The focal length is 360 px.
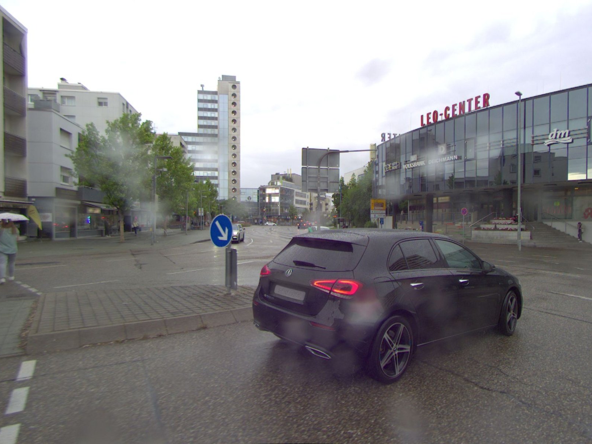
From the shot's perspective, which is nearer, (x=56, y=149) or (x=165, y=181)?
(x=56, y=149)

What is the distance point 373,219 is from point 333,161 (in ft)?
131

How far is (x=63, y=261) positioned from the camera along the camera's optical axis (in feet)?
41.2

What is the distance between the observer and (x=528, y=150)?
3039 centimetres

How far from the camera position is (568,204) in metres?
32.3

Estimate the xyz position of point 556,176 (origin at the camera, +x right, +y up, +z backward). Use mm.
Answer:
(20728, 3462, -28738)

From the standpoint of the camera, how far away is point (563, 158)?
92.7 feet

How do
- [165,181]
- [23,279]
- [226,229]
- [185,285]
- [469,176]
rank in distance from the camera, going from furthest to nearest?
[165,181] → [469,176] → [23,279] → [226,229] → [185,285]

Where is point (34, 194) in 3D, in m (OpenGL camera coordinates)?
(-18.81, 1.87, -26.55)

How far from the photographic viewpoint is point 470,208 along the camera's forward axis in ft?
126

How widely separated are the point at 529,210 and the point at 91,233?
142ft

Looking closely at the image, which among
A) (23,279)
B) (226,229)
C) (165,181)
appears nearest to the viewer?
(226,229)

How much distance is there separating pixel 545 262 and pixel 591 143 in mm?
17329

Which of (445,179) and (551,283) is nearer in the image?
(551,283)

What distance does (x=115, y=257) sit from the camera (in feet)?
46.6

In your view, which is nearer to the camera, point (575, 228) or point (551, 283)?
point (551, 283)

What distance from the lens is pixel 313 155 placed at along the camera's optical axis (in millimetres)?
21071

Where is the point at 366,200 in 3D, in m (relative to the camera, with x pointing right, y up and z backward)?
(12.14, 3.47, -62.20)

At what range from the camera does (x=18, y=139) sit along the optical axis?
25.4m

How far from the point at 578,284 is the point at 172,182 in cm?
3758

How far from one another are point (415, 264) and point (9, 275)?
10.0m

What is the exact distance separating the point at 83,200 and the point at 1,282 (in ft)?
84.4

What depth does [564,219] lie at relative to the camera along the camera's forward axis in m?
32.7
